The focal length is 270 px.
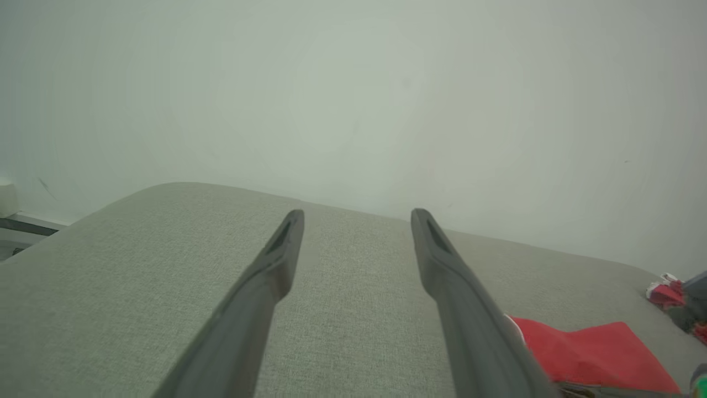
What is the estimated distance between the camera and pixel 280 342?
0.22m

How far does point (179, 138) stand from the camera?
1.894 ft

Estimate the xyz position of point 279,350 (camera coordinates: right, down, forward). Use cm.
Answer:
(-5.9, 11.3, 20.9)

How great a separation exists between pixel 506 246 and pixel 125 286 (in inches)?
21.23

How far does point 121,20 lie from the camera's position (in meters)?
0.49

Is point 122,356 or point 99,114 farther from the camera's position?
point 99,114

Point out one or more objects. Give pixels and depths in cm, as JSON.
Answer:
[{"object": "garment", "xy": [596, 354], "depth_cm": 25.7}]

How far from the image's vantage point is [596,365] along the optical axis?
0.24 m

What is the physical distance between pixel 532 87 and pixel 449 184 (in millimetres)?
255

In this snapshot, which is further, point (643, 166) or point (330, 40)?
point (643, 166)

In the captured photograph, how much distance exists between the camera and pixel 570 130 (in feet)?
1.84

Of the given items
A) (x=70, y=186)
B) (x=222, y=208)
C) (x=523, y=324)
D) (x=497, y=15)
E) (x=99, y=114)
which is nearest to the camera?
(x=523, y=324)

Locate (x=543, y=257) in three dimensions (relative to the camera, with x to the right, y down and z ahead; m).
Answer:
(0.337, 0.085, 0.457)

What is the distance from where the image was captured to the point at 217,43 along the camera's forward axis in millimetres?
506

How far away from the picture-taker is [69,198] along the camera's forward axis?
2.082ft

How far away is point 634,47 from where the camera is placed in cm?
49.0

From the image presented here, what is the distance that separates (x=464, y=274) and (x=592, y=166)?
0.75 metres

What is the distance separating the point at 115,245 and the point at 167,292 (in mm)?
111
